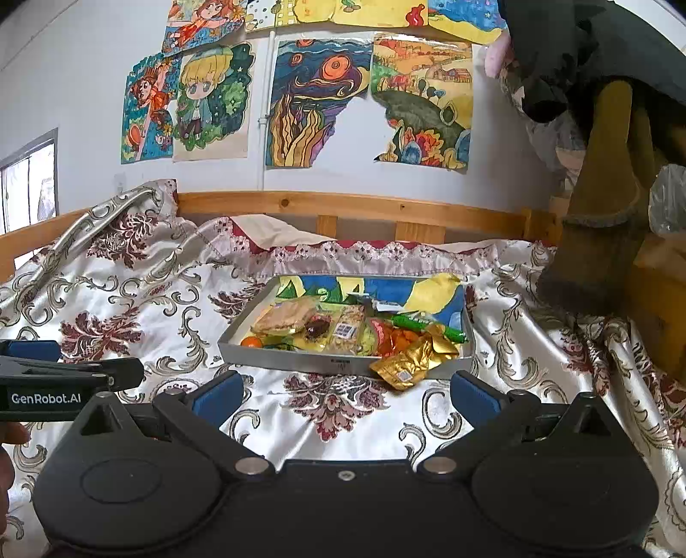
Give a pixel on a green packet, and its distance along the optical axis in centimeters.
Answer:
(411, 323), 42.2 centimeters

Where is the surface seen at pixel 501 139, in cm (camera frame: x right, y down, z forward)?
(38.8, -39.4, 67.1)

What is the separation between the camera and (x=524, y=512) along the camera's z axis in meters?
0.038

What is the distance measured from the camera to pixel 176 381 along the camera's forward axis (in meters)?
0.361

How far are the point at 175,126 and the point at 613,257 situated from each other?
1.063 m

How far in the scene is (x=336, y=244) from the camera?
0.674 metres

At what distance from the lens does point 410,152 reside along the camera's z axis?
723 millimetres

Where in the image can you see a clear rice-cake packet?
(287, 316)

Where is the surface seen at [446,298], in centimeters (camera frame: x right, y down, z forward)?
(17.3, 0.4, 53.8)

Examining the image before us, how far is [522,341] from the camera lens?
383 millimetres

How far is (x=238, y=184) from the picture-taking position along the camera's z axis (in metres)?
0.801

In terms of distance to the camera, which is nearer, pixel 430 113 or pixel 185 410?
pixel 185 410

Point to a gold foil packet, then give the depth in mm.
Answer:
(407, 363), 350 mm

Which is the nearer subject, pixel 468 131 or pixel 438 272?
pixel 438 272

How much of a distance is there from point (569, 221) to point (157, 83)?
1.108 metres

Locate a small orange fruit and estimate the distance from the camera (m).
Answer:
[251,341], 0.441 m

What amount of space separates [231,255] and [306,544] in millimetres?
684

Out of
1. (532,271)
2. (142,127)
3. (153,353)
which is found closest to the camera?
(153,353)

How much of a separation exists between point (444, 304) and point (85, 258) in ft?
2.265

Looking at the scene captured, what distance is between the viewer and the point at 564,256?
1.134 feet

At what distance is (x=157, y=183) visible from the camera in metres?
0.683

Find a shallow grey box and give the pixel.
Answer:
(300, 359)
